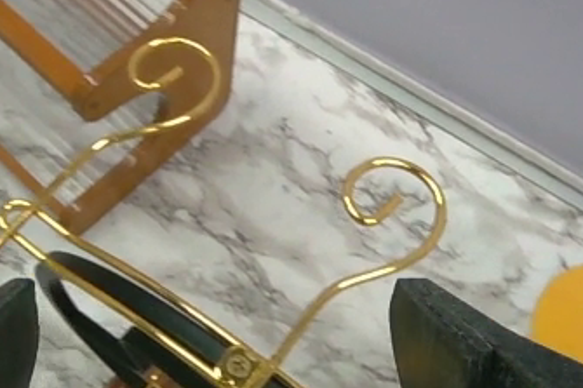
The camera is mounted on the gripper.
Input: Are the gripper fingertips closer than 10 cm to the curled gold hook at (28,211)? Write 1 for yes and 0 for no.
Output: 0
